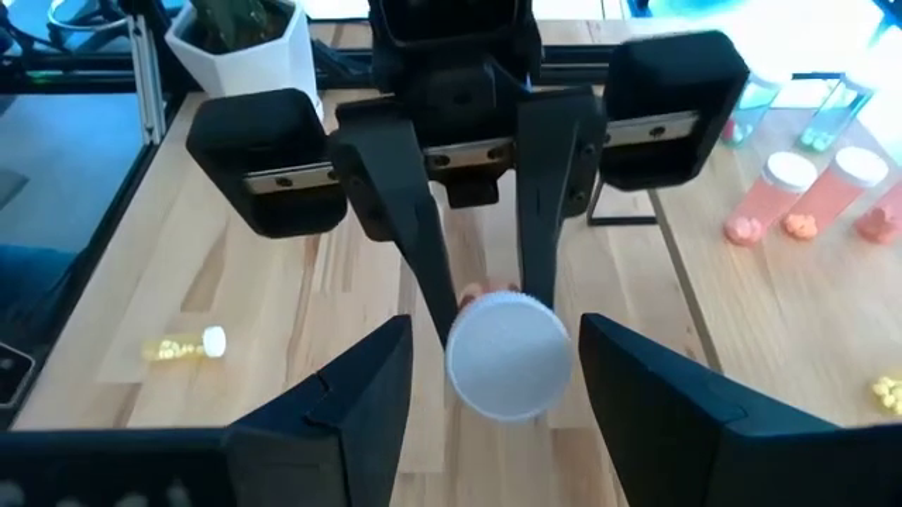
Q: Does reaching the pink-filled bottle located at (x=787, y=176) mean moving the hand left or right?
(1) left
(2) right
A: 2
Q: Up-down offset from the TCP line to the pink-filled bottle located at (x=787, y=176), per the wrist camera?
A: up 6mm
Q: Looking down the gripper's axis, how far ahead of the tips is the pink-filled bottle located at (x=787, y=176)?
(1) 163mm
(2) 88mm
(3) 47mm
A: 1
